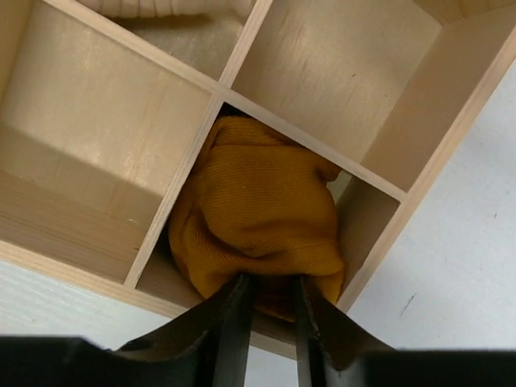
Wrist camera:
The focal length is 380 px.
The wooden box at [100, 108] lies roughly 4.0 in from the fingertips.
